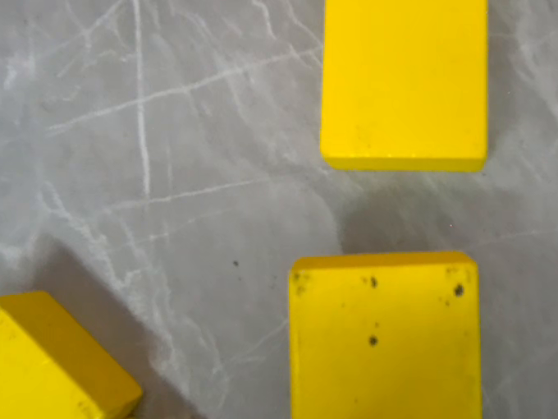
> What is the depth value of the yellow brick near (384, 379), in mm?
Approximately 92 mm
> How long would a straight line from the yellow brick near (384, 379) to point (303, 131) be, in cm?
Approximately 5.1 cm
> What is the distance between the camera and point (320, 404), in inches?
Approximately 3.7 in
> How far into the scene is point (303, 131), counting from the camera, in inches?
Approximately 4.6 in
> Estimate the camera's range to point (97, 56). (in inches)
Approximately 5.2 in
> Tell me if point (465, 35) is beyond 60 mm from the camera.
Yes
